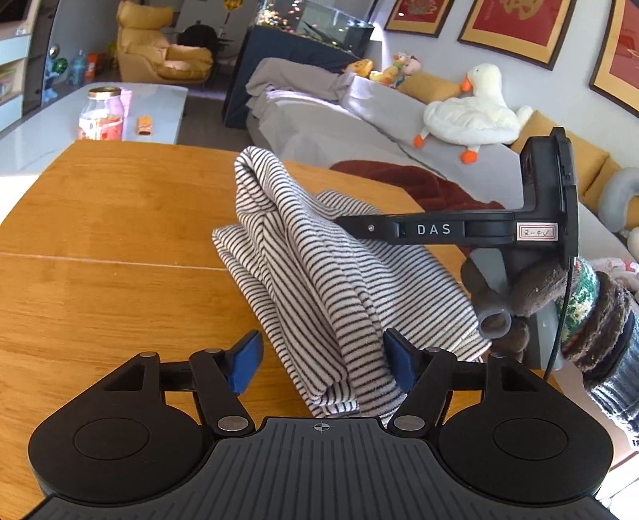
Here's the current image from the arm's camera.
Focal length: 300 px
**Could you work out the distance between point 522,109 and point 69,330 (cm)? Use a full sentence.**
The vector from point 522,109 to point 69,330 has a length of 156.0 centimeters.

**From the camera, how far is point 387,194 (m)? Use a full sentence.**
Relative to the camera, point 387,194 sits at a depth of 0.507 meters.

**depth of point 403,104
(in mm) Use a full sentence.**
The distance between the lens and point 403,104 is 1471 millimeters.

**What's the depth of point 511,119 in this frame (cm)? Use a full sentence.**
From the lens, point 511,119 is about 101.0 centimeters away.

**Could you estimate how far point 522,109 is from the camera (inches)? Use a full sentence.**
Measured from the camera, point 522,109 is 39.0 inches away.

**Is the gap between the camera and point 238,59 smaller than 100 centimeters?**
No

